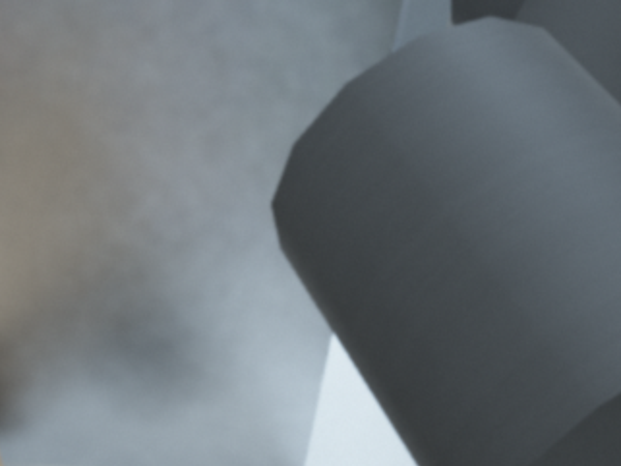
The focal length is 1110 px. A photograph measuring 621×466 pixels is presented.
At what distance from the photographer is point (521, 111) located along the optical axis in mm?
298

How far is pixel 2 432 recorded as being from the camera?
2.394 ft

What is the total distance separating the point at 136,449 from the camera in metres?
0.746

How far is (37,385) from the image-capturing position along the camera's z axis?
2.261 feet

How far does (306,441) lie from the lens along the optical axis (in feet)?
2.424

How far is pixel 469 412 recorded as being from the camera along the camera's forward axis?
0.272 meters

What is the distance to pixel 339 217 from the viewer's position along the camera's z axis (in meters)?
0.307

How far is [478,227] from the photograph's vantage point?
28.0cm

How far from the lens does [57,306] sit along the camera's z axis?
0.629 metres
